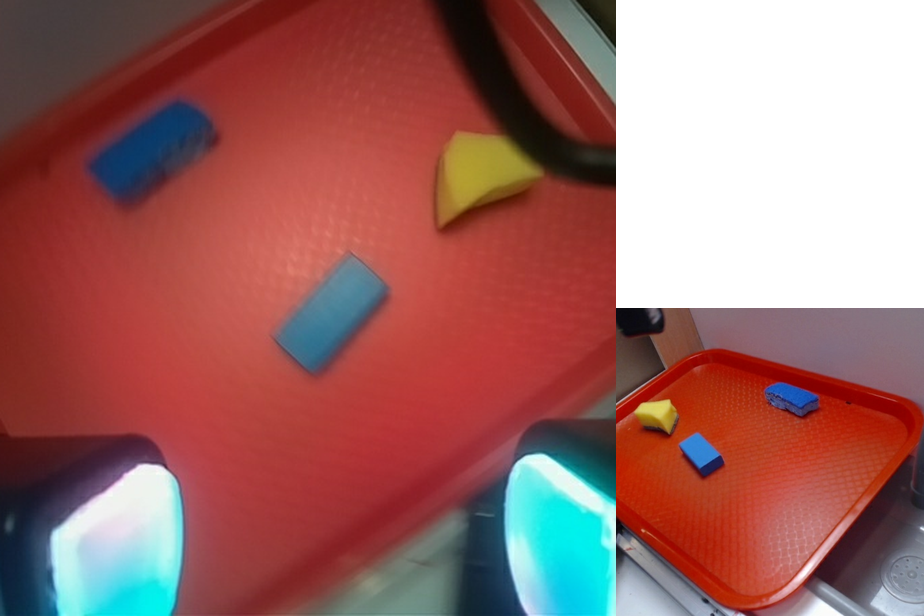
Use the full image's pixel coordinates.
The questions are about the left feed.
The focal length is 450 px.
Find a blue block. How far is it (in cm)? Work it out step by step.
Location: (329, 314)
Edges: (293, 357), (371, 271)
Apparent size = √((371 - 293)² + (357 - 271)²) = 116 px
Physical size ≈ 6.1 cm
Depth = focal length · physical size / apparent size = 450 · 6.1 / 116 = 23.7 cm
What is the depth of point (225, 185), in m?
0.26
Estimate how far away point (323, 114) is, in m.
0.27
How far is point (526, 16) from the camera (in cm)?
25.7
